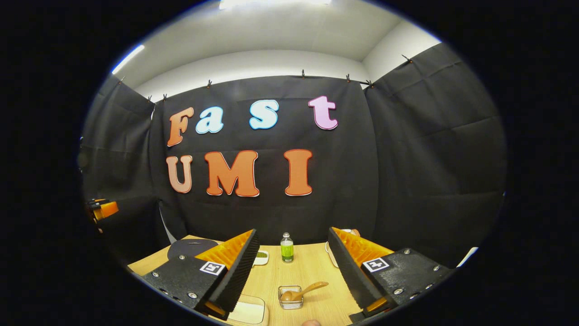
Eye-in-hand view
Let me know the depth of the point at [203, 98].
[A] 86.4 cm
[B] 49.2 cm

[A] 86.4 cm

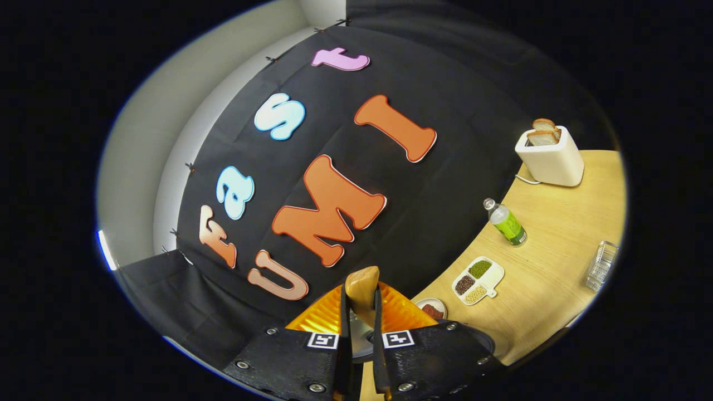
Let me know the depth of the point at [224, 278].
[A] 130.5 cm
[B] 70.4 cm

[B] 70.4 cm

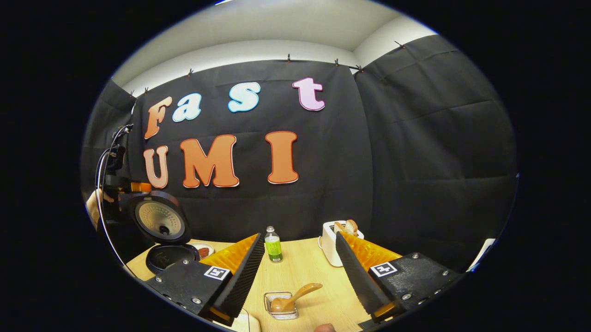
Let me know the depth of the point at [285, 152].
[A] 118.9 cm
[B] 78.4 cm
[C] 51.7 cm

[B] 78.4 cm

